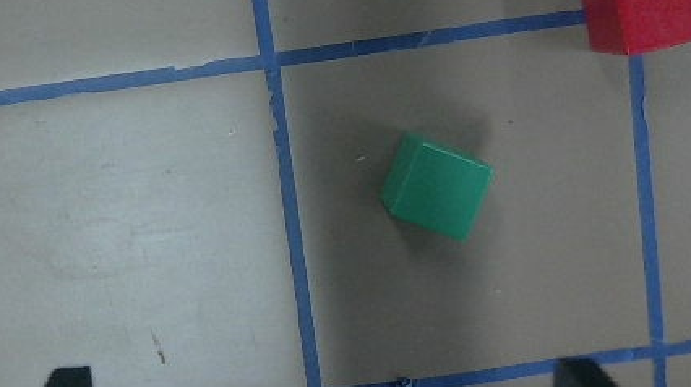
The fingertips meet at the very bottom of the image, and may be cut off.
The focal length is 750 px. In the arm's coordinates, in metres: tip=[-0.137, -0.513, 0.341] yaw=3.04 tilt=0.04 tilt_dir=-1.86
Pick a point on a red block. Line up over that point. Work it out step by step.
Red block: at (641, 8)
Going straight down, the gripper lands at: (278, 156)
Gap right in the picture: about 0.216 m
Gap up in the picture: about 0.090 m
Picture right, in the arm's axes = (cos(yaw), sin(yaw)) = (cos(3.04), sin(3.04)) = (-0.995, 0.101)
Picture up, in the arm's axes = (-sin(yaw), cos(yaw)) = (-0.101, -0.995)
Move = gap right * picture right + gap up * picture up = 0.216 * (-0.995, 0.101) + 0.090 * (-0.101, -0.995) = (-0.224, -0.068) m
Target = tip + move = (-0.137, -0.513) + (-0.224, -0.068) = (-0.361, -0.581) m
Distance to move = sqrt((-0.224)^2 + (-0.068)^2) = 0.234 m
Already lined up (within 0.02 m)? 0.234 >= 0.02, so no
